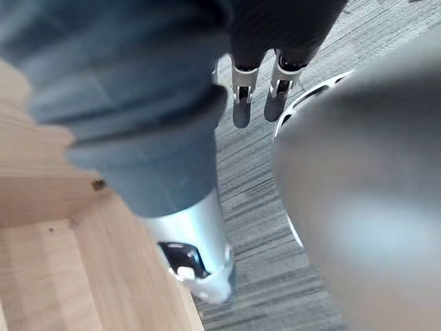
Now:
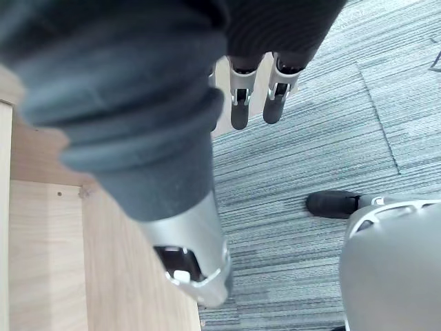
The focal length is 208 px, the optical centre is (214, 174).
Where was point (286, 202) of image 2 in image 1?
[248, 193]
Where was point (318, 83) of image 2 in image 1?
hidden
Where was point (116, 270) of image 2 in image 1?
[116, 285]
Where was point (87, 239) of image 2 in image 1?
[87, 263]
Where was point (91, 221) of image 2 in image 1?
[85, 246]
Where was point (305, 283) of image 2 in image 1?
[277, 261]
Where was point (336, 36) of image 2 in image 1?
hidden
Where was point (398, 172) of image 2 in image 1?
hidden
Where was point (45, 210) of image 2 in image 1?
[41, 248]
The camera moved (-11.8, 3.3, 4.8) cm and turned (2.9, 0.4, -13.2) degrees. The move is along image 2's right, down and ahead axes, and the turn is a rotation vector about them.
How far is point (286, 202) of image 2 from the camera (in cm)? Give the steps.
Match in image 1: (248, 193)
Lens distortion: small
Without the rotation = (248, 193) rotated by (-2.9, -0.4, 13.2) degrees = (240, 211)
Disparity in x = 240 - 286 = -46 px
Pixels from centre = 240 - 214 = 26 px
Depth = (focal length * move right - pixels from centre * move ahead) / disparity = (208 * (-11.8) - 26 * 4.8) / (-46) = (-2454.4 - 124.8) / (-46) = -2579.2 / (-46) = 56.1 cm
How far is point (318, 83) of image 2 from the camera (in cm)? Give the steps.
Match in image 1: hidden, so can't triangulate
Depth by eye ~ 57.7 cm
